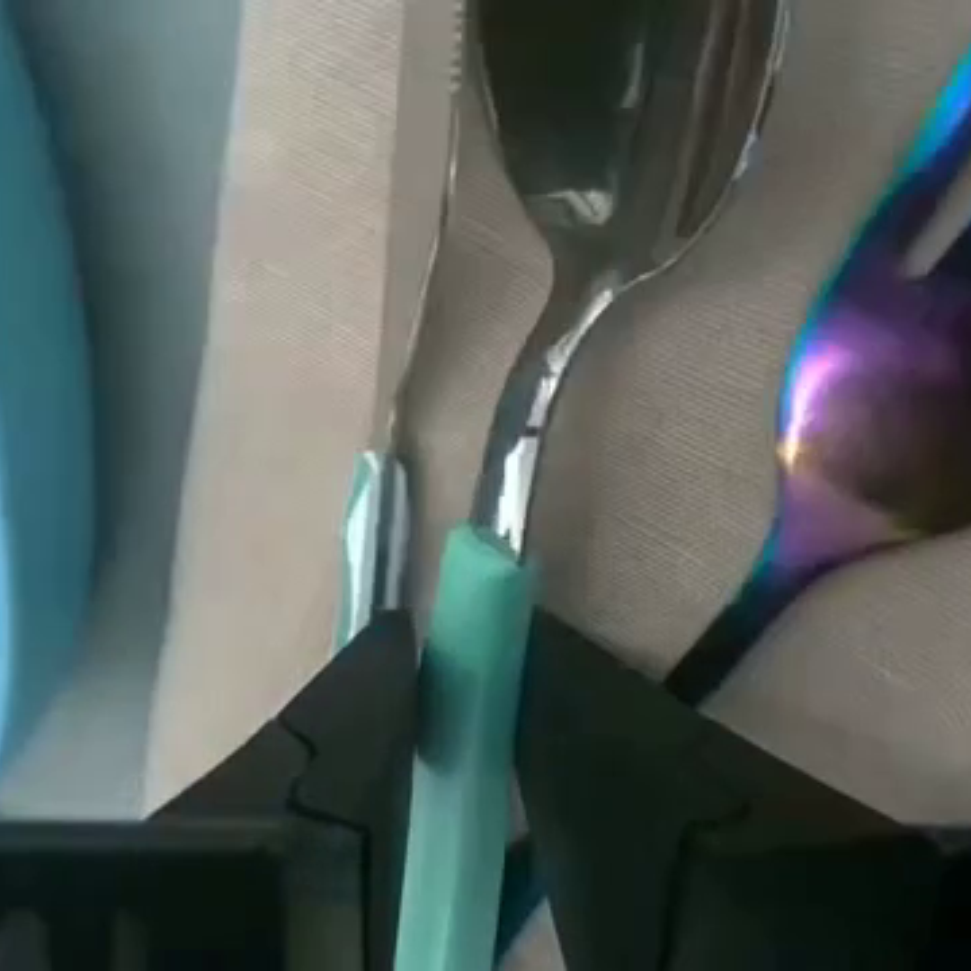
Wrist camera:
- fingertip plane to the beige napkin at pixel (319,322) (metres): 0.009
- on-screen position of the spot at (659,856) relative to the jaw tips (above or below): below
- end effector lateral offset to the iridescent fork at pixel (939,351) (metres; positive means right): 0.033
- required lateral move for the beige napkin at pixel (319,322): left
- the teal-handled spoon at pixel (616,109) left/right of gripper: right
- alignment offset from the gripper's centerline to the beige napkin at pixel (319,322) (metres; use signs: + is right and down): -0.018, -0.038
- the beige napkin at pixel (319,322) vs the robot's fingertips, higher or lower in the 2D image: higher
